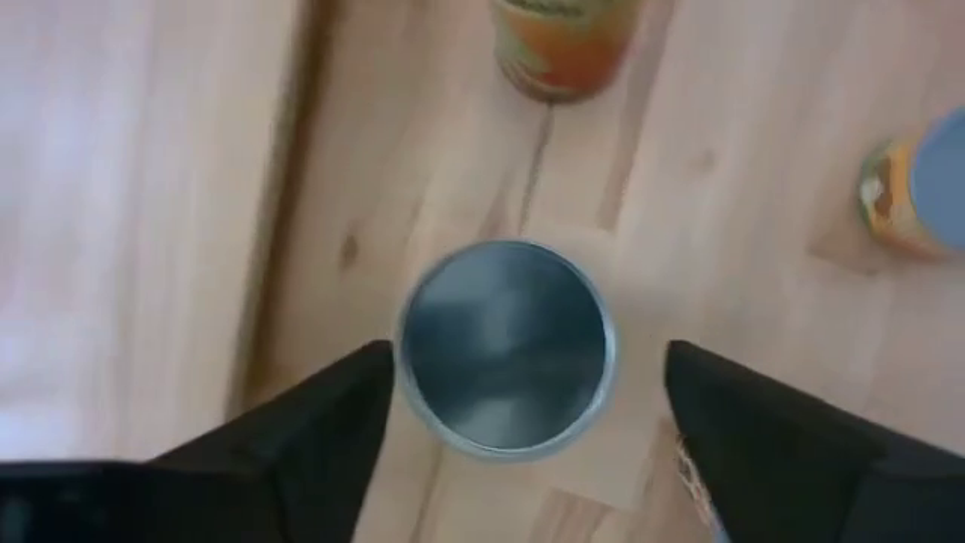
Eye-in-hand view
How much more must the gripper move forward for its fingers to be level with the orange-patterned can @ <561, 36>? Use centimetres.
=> The orange-patterned can @ <561, 36> is 8.7 centimetres ahead.
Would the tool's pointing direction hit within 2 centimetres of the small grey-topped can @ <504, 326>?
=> yes
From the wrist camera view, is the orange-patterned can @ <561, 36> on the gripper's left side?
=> no
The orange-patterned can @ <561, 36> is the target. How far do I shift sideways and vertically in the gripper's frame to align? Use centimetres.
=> It's 1.5 centimetres to the right and 7.5 centimetres up in the gripper's frame.
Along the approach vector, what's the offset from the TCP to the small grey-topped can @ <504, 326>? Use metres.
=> Still 0.029 metres.
